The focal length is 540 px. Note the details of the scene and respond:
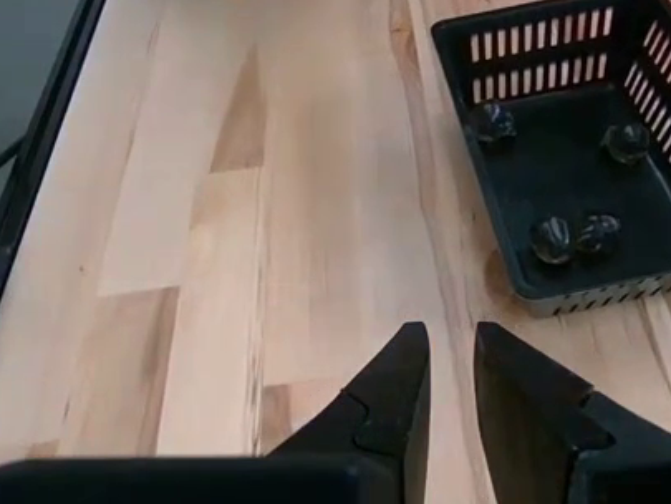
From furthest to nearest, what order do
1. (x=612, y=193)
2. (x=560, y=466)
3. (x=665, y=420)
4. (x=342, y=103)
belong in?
1. (x=342, y=103)
2. (x=612, y=193)
3. (x=665, y=420)
4. (x=560, y=466)

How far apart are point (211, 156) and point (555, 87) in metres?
0.196

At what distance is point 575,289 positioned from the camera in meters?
0.178

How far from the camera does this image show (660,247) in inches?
8.79

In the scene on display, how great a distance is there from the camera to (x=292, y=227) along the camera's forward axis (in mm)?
277

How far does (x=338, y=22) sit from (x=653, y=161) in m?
0.221

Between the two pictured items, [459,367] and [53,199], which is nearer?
[459,367]

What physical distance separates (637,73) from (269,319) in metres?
0.220

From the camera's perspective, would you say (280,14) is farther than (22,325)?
Yes

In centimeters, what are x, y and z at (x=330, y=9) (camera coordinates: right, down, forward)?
(-0.3, -16.6, 37.1)

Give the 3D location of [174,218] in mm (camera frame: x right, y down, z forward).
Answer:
(-83, -18, 297)

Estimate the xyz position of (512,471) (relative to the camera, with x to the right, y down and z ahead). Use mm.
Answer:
(26, 32, 76)

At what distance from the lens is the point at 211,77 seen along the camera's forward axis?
356 millimetres

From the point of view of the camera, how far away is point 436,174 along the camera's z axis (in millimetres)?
276

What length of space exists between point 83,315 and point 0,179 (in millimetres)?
113

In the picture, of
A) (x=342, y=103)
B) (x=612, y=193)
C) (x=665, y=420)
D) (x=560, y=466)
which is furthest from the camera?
(x=342, y=103)

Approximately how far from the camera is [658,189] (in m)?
0.238

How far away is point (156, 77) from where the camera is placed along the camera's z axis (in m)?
0.366

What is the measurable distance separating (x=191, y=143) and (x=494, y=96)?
0.175 meters

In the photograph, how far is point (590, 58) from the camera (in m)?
0.269

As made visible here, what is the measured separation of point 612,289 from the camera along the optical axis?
0.608ft

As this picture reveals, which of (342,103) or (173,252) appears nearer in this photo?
(173,252)

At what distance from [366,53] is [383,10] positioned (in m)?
0.044
